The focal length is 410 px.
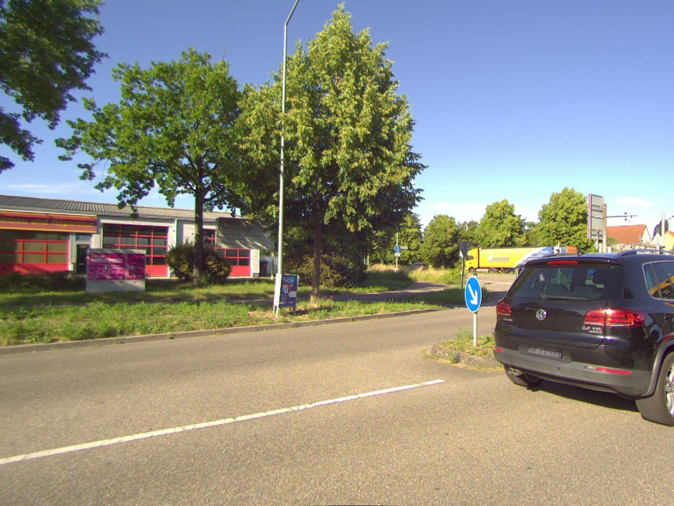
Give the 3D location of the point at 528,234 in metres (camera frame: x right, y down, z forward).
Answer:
(34.40, -3.24, 72.77)

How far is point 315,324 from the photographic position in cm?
1089

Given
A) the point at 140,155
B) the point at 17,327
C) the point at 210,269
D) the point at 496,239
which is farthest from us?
the point at 496,239

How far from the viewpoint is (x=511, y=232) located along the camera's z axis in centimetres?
6720

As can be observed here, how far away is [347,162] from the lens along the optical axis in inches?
456

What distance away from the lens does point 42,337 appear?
27.4ft

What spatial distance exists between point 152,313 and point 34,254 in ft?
68.9

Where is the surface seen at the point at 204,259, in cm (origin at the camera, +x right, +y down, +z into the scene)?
(-620, 31, 1993)

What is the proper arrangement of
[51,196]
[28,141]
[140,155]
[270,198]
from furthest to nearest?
[51,196]
[140,155]
[270,198]
[28,141]

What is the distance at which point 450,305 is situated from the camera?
53.3ft

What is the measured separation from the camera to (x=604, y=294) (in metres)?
3.79

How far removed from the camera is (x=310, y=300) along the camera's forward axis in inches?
554

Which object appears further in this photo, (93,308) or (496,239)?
(496,239)

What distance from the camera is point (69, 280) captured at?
1773 cm

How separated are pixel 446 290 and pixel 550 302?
17.1m

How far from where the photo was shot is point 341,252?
23061 mm

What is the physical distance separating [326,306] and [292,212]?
3120 mm

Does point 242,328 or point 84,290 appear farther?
point 84,290

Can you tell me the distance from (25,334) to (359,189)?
827 cm

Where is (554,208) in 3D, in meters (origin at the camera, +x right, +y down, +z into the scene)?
(32.27, -6.41, 60.00)

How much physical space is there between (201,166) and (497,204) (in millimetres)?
58718

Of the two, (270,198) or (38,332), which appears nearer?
(38,332)

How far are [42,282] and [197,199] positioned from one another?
683 cm
